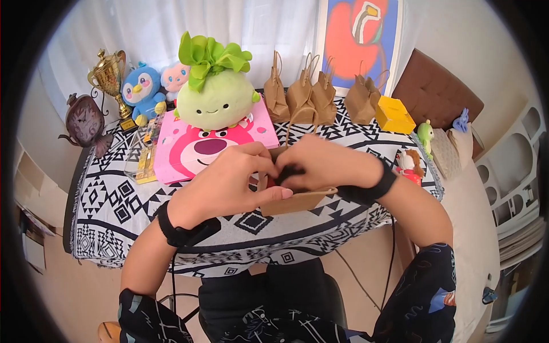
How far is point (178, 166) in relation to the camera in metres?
0.351

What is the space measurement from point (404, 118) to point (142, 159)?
3.267 ft

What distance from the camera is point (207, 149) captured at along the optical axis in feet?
1.237

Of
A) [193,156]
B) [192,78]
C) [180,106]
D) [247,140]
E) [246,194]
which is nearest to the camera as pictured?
[246,194]

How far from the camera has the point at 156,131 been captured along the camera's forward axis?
41.4 centimetres

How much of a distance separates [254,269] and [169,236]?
1.600ft

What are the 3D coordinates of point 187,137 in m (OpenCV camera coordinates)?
(-0.239, -0.098, 0.388)

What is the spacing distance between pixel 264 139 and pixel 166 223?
289 millimetres

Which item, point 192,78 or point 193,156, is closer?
point 192,78

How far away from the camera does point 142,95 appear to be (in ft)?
1.292

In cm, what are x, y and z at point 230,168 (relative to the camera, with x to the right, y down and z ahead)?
(-6.5, -1.0, 20.8)

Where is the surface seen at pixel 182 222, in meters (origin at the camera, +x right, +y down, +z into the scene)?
(-0.121, 0.054, 0.182)

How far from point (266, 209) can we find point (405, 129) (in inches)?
26.75

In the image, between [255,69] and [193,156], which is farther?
[255,69]

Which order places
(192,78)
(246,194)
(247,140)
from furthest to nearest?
(247,140) → (192,78) → (246,194)

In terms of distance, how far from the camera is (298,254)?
0.501 metres

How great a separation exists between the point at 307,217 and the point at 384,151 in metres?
0.373

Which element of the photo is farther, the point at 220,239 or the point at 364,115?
the point at 364,115

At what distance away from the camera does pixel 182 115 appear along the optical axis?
322mm

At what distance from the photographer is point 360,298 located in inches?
34.34

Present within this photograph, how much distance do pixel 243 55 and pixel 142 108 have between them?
43.5 cm

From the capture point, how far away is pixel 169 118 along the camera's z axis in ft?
1.386

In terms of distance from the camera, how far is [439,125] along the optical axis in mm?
922
